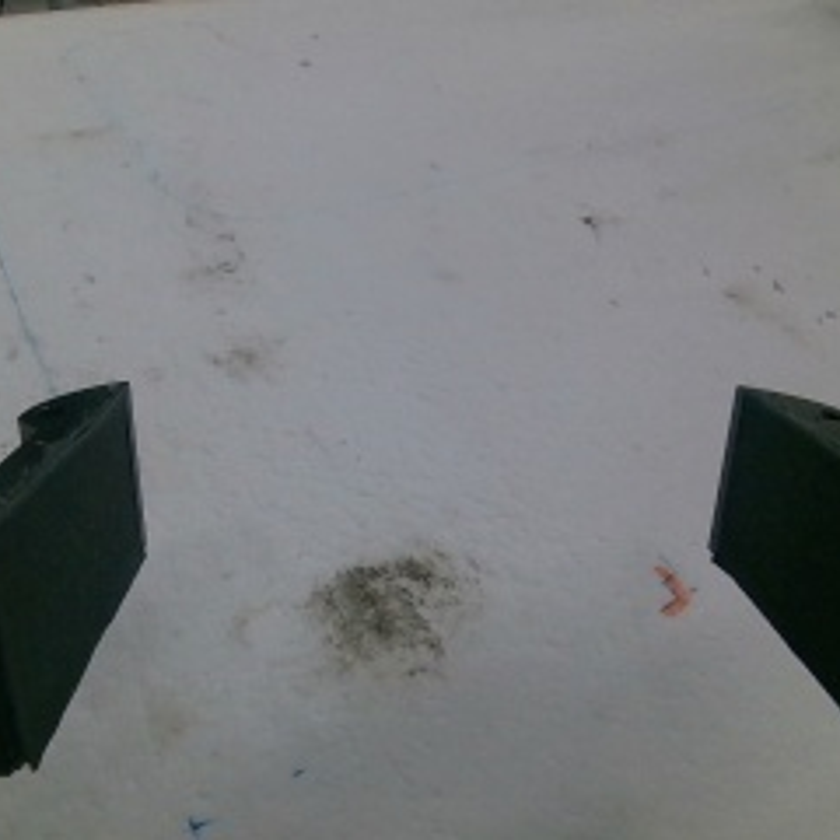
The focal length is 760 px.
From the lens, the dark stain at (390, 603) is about 141 millimeters away.
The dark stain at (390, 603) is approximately 26 millimeters in width.
